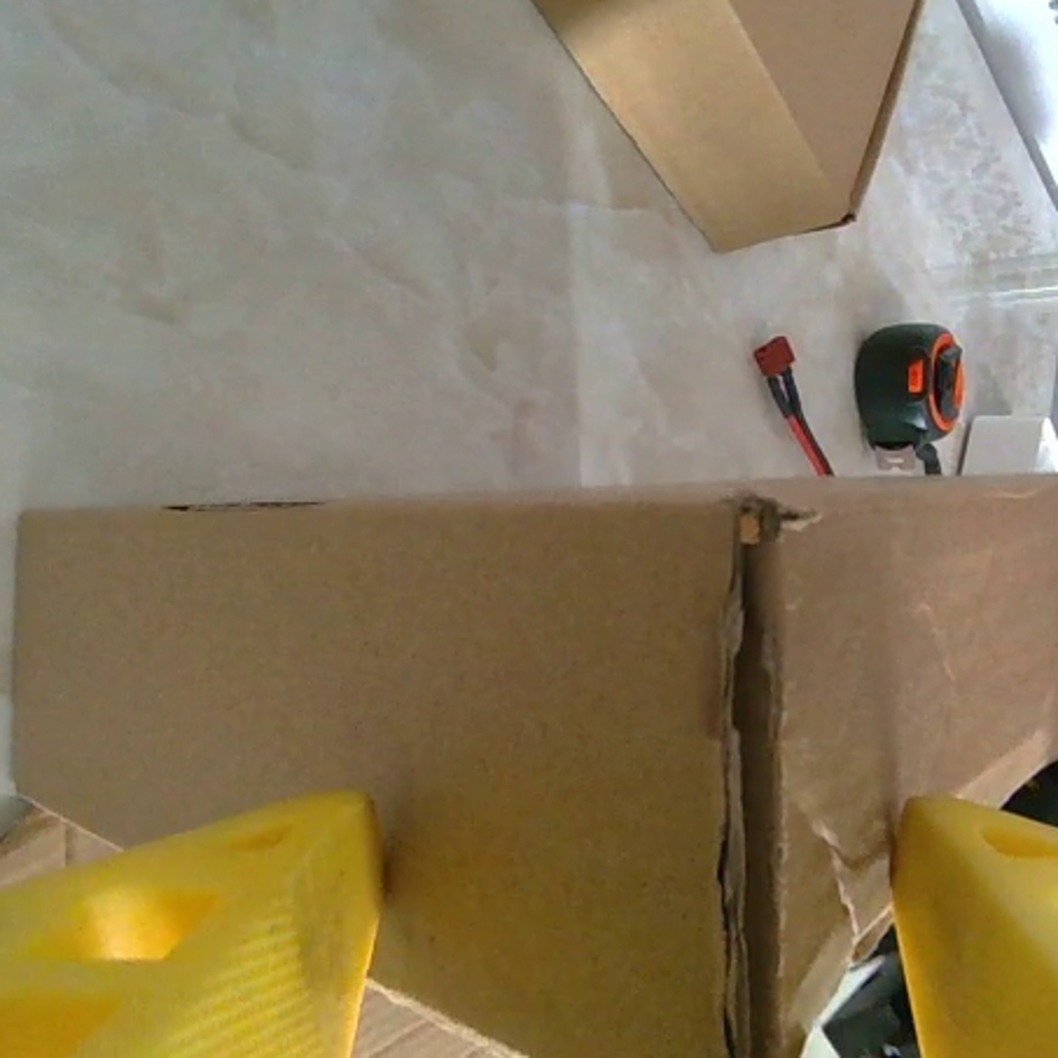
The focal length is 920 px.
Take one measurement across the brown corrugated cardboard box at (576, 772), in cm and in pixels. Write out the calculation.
Physical size ≈ 16.9 cm
Edge pixels: (19, 783), (1045, 763)
Size in the image = √((1045 − 19)² + (783 − 763)²) = 1026 px
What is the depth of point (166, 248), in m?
0.181
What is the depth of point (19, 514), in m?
0.163
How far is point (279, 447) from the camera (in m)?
0.202
